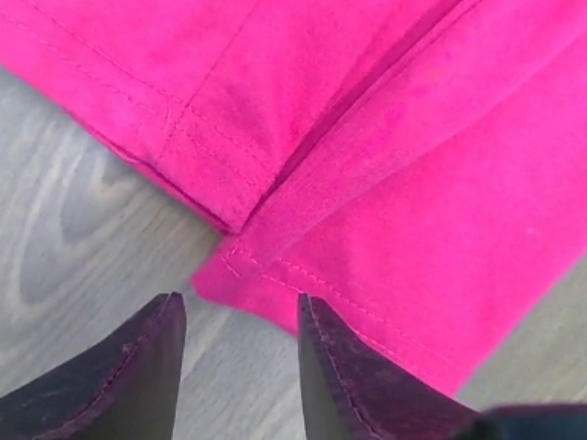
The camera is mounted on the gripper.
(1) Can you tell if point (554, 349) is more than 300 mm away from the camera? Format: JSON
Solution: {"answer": false}
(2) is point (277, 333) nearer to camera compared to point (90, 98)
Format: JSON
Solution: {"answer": false}
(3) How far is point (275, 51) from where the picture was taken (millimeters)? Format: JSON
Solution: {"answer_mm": 172}
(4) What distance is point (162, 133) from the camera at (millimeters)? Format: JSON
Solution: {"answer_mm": 172}
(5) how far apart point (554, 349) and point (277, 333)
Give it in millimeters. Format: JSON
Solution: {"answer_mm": 94}
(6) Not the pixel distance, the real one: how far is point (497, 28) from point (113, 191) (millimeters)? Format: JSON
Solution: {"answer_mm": 120}
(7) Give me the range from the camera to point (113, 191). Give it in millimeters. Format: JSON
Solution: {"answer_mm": 183}
